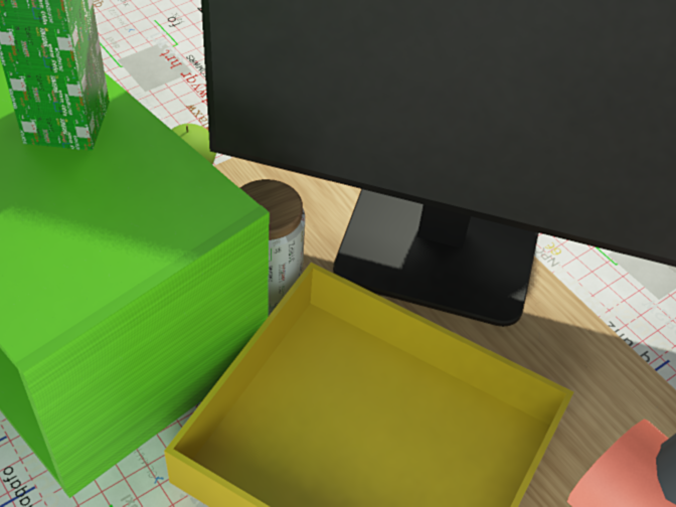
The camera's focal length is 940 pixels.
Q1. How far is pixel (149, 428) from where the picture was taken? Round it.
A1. around 92 centimetres

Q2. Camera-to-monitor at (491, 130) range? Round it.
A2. around 95 centimetres

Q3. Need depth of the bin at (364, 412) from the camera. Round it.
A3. around 97 centimetres

